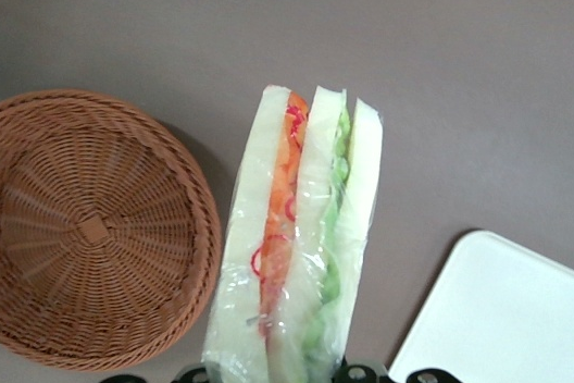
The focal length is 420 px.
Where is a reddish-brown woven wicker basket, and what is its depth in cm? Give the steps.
Location: (105, 231)
Opposite edges: (104, 96), (104, 369)
Span in the image = 369 - 96 = 273 px
Physical span ~ 28.5 cm
Depth = focal length * physical span / span in the image = 420 * 28.5 / 273 = 43.8 cm
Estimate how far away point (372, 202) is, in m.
0.151
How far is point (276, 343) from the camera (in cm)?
11.3
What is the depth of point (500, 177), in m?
0.478
